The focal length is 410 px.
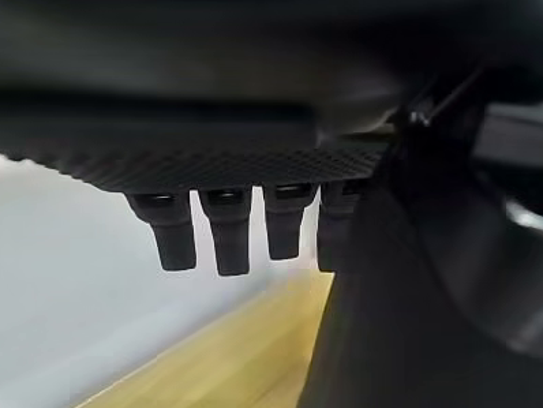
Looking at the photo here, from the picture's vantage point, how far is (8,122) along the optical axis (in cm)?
6.2

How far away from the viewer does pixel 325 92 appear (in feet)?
0.205

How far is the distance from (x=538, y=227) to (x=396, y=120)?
0.026 metres

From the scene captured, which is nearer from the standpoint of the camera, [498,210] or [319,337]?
[498,210]

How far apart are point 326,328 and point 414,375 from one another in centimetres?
2.0

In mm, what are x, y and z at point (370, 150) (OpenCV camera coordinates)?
(18, -10, 76)

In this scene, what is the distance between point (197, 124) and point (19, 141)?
0.028m

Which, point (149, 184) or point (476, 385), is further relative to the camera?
point (149, 184)

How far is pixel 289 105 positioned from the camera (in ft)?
0.212

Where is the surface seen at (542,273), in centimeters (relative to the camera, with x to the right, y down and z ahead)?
(3.3, 0.9, 5.2)

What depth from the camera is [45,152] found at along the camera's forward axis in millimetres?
70

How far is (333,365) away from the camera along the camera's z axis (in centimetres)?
7.4

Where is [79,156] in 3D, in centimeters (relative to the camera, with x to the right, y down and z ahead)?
(-3.4, -0.8, 7.3)

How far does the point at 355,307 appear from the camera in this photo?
0.226 ft

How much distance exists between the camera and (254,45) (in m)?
0.056

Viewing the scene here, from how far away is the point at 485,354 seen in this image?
0.057 meters

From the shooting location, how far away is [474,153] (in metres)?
0.059

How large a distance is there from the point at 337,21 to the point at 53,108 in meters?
0.042

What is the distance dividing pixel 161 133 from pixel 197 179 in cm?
2.2

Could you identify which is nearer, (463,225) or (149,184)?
(463,225)

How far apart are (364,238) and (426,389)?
0.024 metres
